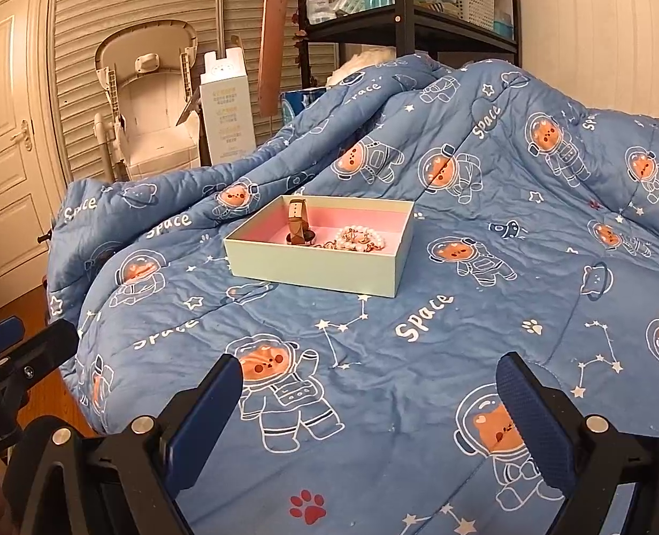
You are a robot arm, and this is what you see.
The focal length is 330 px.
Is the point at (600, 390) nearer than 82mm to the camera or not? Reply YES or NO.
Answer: NO
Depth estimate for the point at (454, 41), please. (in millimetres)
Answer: around 947mm
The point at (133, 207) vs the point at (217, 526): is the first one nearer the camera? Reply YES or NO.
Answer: NO
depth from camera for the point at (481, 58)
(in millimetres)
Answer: around 1159mm
